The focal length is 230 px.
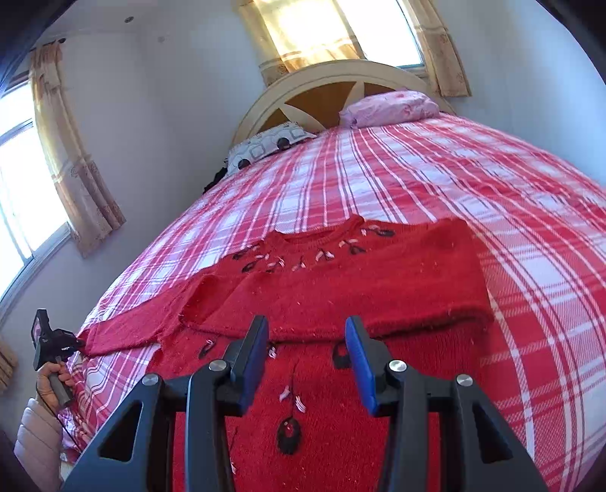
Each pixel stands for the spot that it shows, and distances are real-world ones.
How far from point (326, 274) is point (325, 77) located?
66.58 inches

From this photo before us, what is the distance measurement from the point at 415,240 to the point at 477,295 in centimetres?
11.7

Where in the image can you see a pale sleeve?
[36, 435]

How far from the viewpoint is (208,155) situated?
71.73 inches

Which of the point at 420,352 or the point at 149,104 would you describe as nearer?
the point at 420,352

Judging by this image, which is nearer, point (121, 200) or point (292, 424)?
point (292, 424)

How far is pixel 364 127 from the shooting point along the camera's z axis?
3.575 feet

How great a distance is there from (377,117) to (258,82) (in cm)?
105.9

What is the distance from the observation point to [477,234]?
0.231 m

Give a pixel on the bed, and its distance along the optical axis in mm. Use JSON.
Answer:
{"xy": [435, 181], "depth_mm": 382}

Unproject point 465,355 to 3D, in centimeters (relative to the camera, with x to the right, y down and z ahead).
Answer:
(11.2, 6.6, 12.5)

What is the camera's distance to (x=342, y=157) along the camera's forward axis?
732 millimetres

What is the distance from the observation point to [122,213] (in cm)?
125.1

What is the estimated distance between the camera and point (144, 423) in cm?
4.3

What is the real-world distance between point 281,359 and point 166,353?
0.573 ft

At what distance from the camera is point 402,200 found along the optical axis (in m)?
0.368

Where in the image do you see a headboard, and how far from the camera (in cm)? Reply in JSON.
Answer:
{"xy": [322, 81], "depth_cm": 131.8}

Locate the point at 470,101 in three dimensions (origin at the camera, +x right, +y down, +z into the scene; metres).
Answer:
(1.279, -1.237, 1.130)

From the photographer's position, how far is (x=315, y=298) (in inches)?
9.62

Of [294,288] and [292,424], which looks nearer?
[292,424]
